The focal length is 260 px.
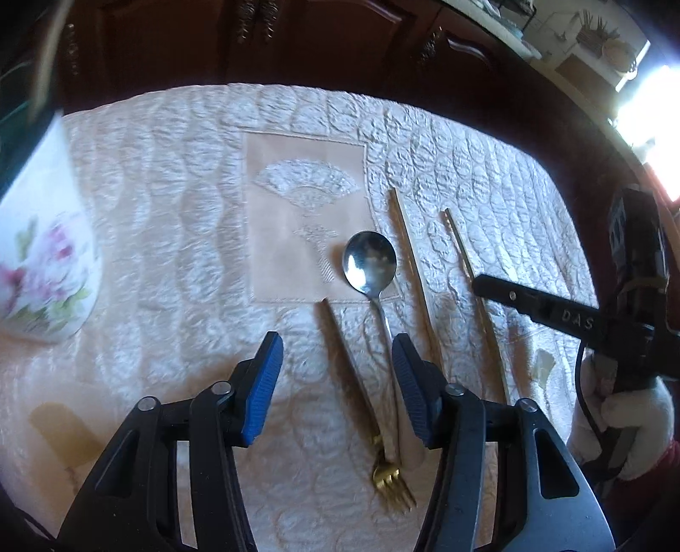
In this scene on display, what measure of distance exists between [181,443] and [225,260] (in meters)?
0.112

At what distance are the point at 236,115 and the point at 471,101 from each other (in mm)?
828

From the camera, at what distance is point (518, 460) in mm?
46

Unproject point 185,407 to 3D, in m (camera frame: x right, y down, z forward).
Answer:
(-0.051, 0.044, 0.070)

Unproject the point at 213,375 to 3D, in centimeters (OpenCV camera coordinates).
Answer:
(-6.6, 5.2, 12.3)

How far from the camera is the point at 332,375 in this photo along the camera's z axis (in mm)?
143

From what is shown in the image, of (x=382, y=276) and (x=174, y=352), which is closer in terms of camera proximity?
(x=174, y=352)

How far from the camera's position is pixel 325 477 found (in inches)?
4.51

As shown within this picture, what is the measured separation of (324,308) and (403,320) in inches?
2.18

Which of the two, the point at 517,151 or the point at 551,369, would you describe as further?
the point at 517,151

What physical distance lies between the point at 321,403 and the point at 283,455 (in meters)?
0.037

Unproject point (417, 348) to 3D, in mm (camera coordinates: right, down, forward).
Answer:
(55, 47, 166)

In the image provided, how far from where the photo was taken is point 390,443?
0.436ft

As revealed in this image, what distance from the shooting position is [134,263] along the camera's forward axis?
13.3 centimetres

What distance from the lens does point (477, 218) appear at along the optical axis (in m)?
0.247

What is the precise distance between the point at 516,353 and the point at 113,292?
31.5cm

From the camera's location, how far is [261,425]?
0.078m

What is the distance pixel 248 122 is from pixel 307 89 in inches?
2.48

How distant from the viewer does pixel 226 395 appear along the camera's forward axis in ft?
0.243

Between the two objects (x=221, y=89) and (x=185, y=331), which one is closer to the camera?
(x=185, y=331)

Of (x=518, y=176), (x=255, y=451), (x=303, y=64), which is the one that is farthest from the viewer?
(x=303, y=64)

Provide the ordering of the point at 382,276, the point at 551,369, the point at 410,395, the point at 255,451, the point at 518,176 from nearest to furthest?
1. the point at 410,395
2. the point at 255,451
3. the point at 382,276
4. the point at 551,369
5. the point at 518,176

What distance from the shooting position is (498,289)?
16.8 centimetres
